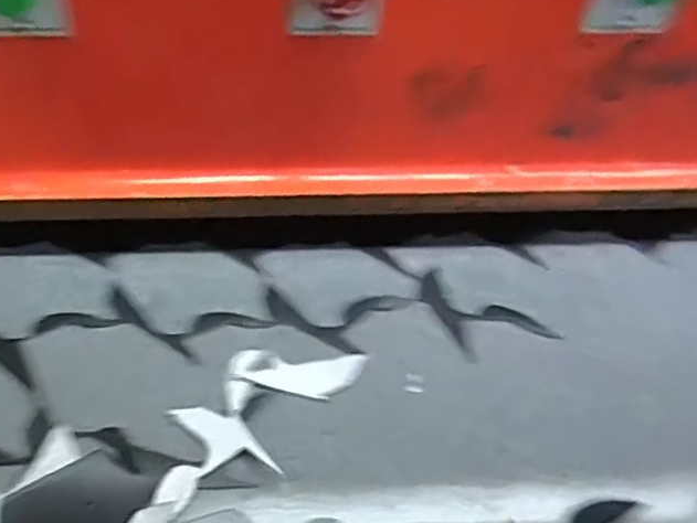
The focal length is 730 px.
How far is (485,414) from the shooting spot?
0.566 meters

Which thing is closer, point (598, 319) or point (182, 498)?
point (182, 498)

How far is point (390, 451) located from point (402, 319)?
0.124 m

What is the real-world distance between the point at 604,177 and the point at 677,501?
0.945ft

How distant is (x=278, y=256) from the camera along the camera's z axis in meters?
0.648

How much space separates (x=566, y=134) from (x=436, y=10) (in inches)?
7.55

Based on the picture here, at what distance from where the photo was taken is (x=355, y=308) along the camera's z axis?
617 millimetres

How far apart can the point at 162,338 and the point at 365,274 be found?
0.186 metres

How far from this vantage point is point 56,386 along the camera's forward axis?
1.700 ft

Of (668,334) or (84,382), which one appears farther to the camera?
(668,334)

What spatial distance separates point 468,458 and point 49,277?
0.367m

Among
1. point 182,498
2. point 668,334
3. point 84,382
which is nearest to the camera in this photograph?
point 182,498

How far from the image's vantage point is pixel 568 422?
0.570 metres

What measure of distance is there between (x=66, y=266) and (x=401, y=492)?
13.10 inches

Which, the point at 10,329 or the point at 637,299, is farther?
the point at 637,299

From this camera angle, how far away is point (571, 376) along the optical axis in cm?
60.3

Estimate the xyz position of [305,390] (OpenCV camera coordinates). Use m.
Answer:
(-0.034, 0.099, 0.549)

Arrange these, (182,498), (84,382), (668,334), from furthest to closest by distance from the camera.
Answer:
(668,334)
(84,382)
(182,498)

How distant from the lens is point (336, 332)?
1.952 feet

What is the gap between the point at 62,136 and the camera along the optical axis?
0.693 meters

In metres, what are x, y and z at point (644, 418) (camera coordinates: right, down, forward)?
(0.220, 0.122, 0.578)

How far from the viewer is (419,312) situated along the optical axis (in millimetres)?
621

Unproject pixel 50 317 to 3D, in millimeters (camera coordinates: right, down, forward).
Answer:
(-242, 45, 565)
